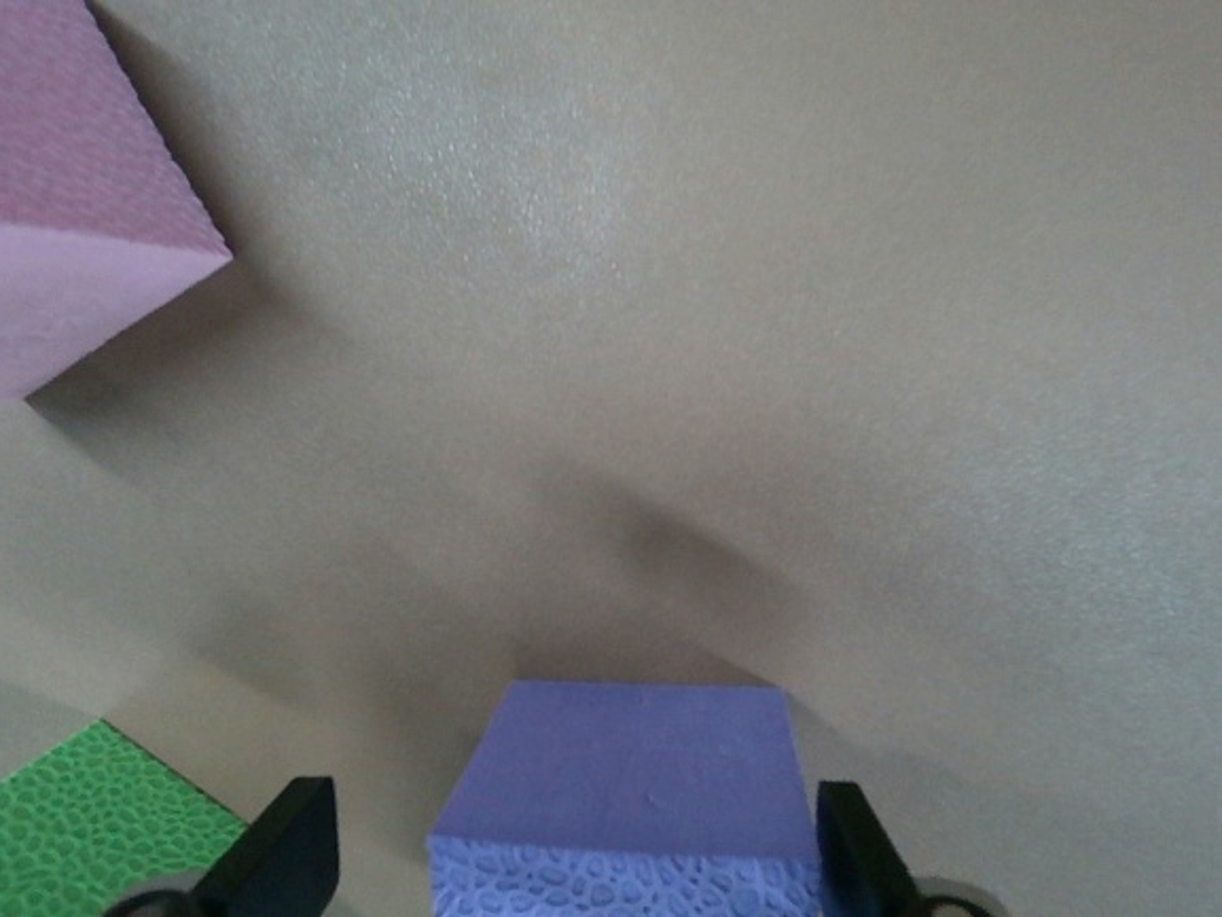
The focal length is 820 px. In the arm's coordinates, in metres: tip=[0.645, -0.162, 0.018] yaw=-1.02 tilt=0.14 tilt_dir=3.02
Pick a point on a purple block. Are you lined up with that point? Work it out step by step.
Purple block: at (623, 846)
Spot straight below the gripper: (575, 827)
Offset right in the image ≈ 0.013 m
Offset up in the image ≈ 0.019 m (measured parallel to the ground, though from here the point appears below the landing spot)
Image right, in the arm's axes = (cos(yaw), sin(yaw)) = (cos(-1.02), sin(-1.02)) = (0.523, -0.852)
Image up, in the arm's axes = (-sin(yaw), cos(yaw)) = (0.852, 0.523)
Move = offset right × image right + offset up × image up = 0.013 × (0.523, -0.852) + 0.019 × (0.852, 0.523) = (0.023, -0.001) m
Target = tip + move = (0.645, -0.162) + (0.023, -0.001) = (0.668, -0.163) m
Length of the move = √(0.023² + (-0.001)²) = 0.023 m
Lined up (within 0.02 m)? 0.023 ≥ 0.02, so no
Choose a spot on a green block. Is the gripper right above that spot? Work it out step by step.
Green block: at (96, 820)
Spot straight below the gripper: (575, 827)
Offset right in the image ≈ -0.108 m
Offset up in the image ≈ -0.005 m
Image right, in the arm's axes = (cos(yaw), sin(yaw)) = (cos(-1.02), sin(-1.02)) = (0.523, -0.852)
Image up, in the arm's axes = (-sin(yaw), cos(yaw)) = (0.852, 0.523)
Move = offset right × image right + offset up × image up = -0.108 × (0.523, -0.852) + (-0.005) × (0.852, 0.523) = (-0.061, 0.089) m
Target = tip + move = (0.645, -0.162) + (-0.061, 0.089) = (0.584, -0.073) m
Length of the move = √((-0.061)² + 0.089²) = 0.108 m
Lined up (within 0.02 m)? 0.108 ≥ 0.02, so no
